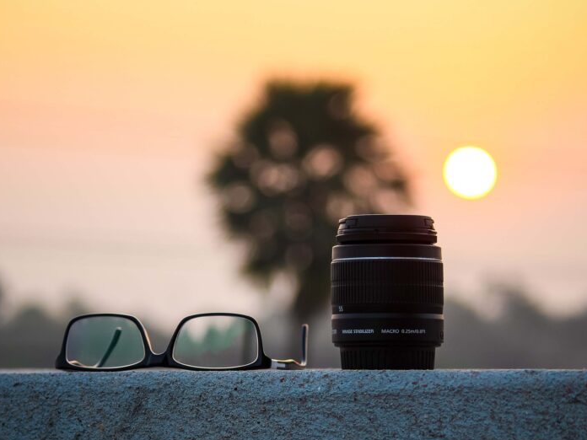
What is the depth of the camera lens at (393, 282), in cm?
207.4
